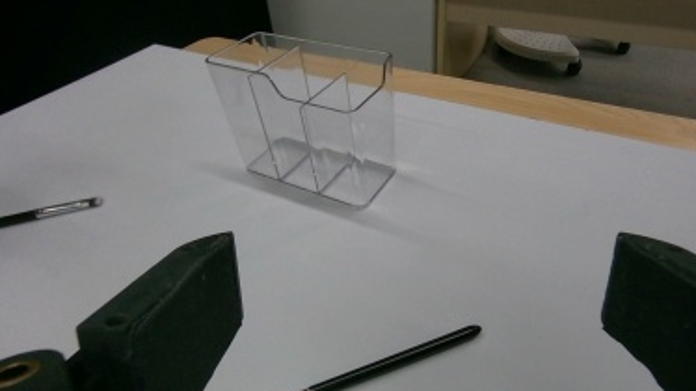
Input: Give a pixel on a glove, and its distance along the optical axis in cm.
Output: Glove not visible
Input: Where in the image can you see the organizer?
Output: (x=311, y=116)
